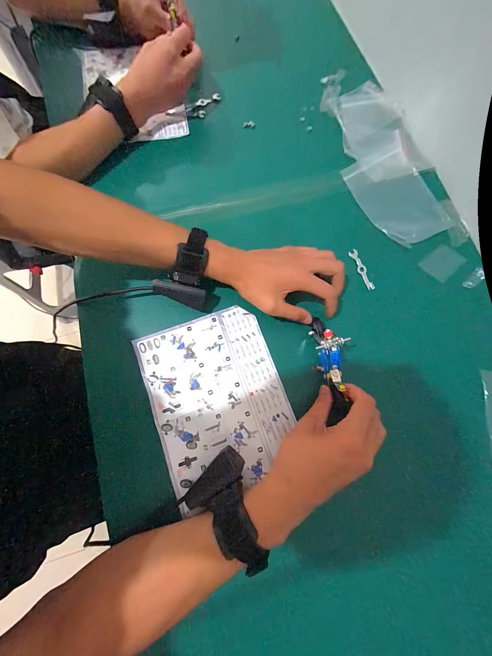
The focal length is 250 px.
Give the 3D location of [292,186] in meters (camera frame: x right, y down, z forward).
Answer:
(0.076, -0.234, 0.409)

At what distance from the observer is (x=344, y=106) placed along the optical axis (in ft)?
1.411

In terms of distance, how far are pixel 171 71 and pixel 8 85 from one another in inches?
15.44

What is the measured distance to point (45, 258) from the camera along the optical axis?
616 millimetres

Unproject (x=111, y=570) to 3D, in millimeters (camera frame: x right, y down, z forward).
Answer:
(-131, 237, 241)

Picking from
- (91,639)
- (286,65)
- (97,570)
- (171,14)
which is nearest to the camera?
(91,639)

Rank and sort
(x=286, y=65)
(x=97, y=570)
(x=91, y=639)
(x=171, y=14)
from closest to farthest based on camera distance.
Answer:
(x=91, y=639) < (x=97, y=570) < (x=171, y=14) < (x=286, y=65)

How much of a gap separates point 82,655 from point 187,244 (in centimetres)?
38.3

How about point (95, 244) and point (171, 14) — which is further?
point (171, 14)

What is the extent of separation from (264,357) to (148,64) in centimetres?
46.5

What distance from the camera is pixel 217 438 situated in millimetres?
311

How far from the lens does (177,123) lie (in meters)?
0.427

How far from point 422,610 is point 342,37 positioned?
3.597ft

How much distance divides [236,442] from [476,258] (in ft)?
1.472

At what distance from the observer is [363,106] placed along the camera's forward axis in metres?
0.442

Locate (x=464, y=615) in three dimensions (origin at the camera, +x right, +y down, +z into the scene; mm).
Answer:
(357, 469, 403)

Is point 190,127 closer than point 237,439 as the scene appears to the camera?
No

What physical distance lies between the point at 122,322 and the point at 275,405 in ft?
0.806

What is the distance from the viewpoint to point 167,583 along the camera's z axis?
224mm

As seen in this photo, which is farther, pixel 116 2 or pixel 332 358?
pixel 116 2

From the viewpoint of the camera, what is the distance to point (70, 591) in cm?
23.7

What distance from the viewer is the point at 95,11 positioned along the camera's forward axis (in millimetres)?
433

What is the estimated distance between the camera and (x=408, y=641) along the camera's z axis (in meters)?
0.385
